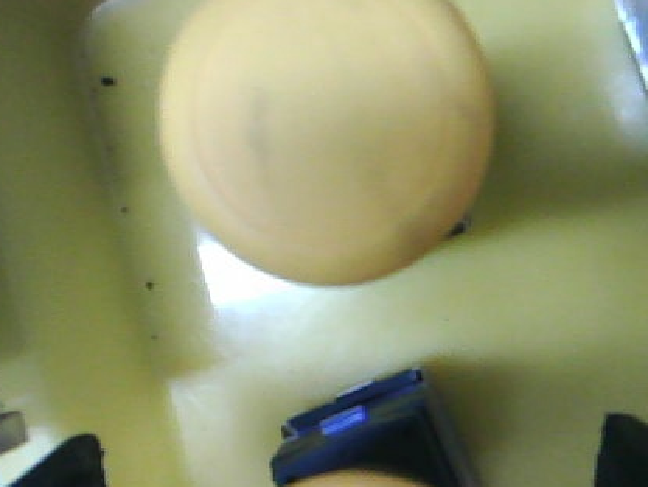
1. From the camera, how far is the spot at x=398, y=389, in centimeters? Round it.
around 15 cm
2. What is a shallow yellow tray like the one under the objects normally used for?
Holding or carrying items
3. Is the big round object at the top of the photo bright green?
No, it is a pale tan-orange colour.
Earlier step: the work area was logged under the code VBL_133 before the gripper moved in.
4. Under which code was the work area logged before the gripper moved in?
The work area was logged under the code VBL_133.
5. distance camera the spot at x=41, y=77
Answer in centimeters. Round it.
around 16 cm
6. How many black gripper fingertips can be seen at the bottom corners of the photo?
Two fingertips
